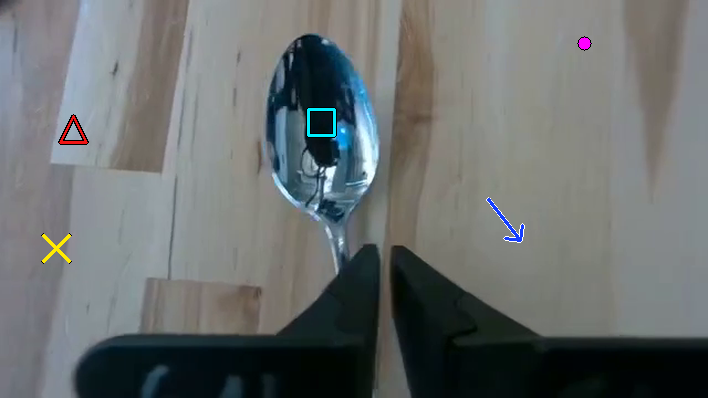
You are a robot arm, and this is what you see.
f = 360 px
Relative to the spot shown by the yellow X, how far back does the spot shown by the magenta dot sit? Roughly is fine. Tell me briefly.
Something like 23 mm.
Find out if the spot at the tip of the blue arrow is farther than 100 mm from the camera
Yes
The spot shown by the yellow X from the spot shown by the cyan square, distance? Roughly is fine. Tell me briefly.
Estimated: 120 mm.
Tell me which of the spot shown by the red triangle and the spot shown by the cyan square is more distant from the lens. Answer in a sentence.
The spot shown by the red triangle sits farther back.
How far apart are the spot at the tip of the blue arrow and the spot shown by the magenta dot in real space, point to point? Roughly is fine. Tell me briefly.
Just about 99 mm.
